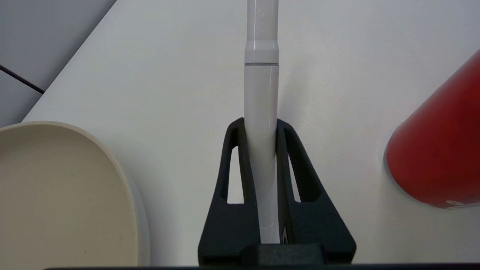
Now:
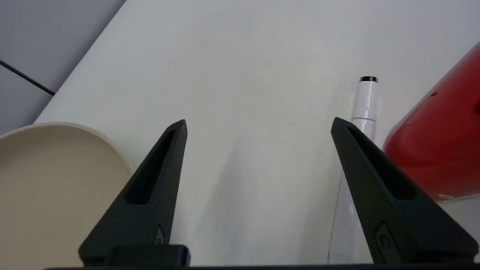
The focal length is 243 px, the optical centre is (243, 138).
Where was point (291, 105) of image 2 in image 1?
[286, 106]
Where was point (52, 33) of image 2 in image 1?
[42, 30]
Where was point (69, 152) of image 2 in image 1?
[57, 152]
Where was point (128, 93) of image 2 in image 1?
[120, 93]
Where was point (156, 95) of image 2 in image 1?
[149, 95]
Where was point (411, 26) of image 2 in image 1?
[409, 27]
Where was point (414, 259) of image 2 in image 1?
on the gripper
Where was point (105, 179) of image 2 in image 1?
[93, 180]
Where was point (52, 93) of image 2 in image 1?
[42, 91]
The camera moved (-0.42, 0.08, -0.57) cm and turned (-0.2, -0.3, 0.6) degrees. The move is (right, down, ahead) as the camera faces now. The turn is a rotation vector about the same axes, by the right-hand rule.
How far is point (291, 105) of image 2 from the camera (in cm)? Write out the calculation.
Match in image 1: (286, 106)
Lens distortion: small
With the camera's turn undone = (286, 106) rotated by (0.2, 0.3, -0.6) degrees = (287, 105)
Shift in x = 287 − 291 = -4 px, too small to triangulate
Estimated depth ≈ 19.8 cm
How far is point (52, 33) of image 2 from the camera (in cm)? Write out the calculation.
Match in image 1: (42, 30)
Lens distortion: small
With the camera's turn undone = (42, 30) rotated by (0.2, 0.3, -0.6) degrees = (43, 32)
Shift in x = 43 − 52 = -9 px, too small to triangulate
Estimated depth ≈ 24.7 cm
